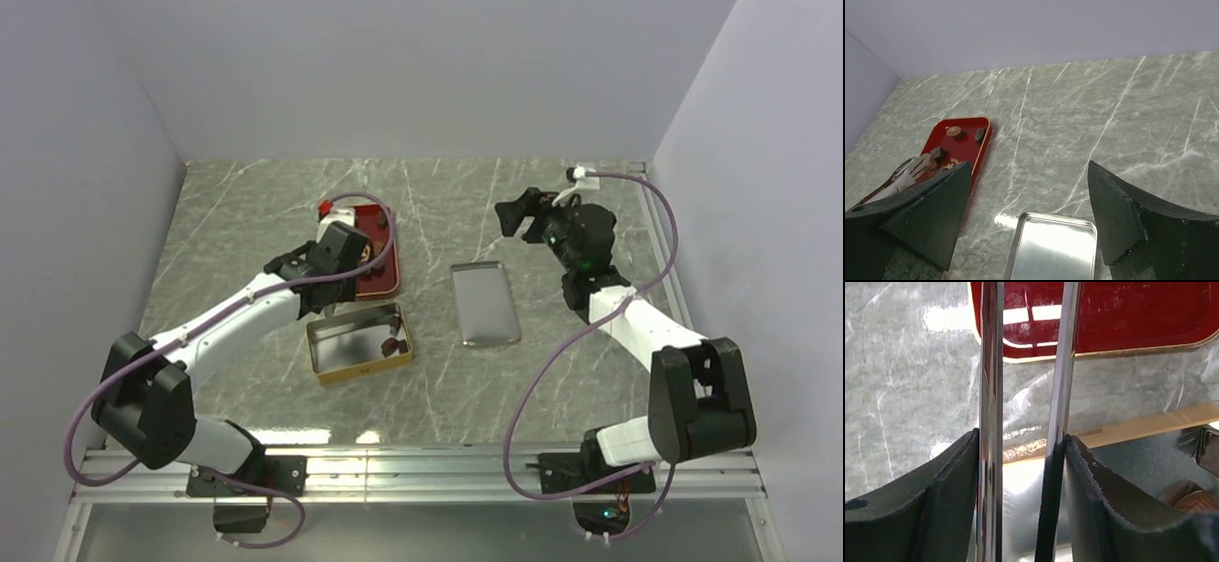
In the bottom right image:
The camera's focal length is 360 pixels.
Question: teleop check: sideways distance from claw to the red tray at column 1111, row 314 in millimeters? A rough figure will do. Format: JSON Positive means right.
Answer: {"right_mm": 55}

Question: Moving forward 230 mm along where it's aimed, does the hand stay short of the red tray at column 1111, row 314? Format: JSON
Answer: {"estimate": false}

